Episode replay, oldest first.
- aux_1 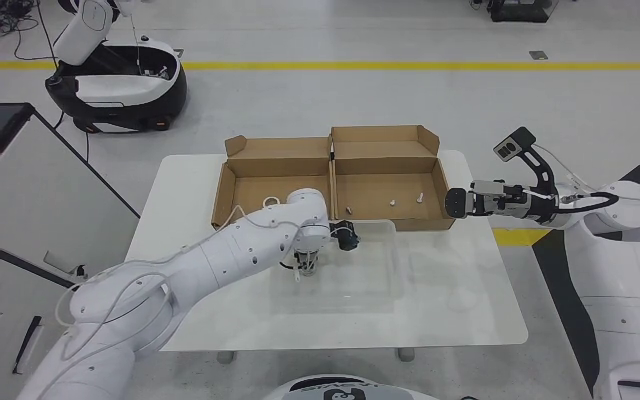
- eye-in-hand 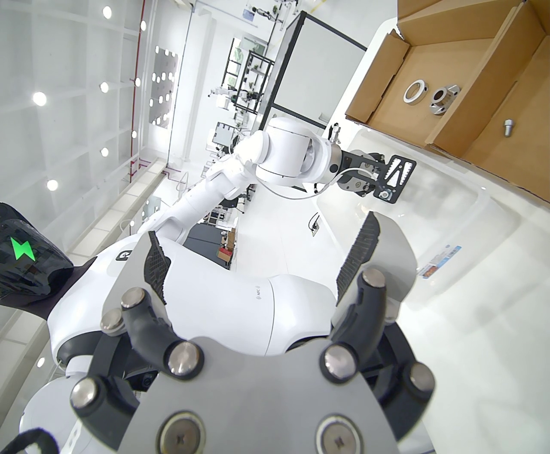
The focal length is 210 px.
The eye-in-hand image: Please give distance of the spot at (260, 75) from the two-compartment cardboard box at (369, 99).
A string stretched from the spot at (260, 75) to the two-compartment cardboard box at (369, 99) would measure 5867 mm.

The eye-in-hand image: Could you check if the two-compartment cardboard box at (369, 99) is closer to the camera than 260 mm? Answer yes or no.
no

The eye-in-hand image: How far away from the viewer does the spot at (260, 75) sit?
In camera coordinates, the spot at (260, 75) has a depth of 5279 mm.

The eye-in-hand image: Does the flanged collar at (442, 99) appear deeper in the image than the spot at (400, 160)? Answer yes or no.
yes

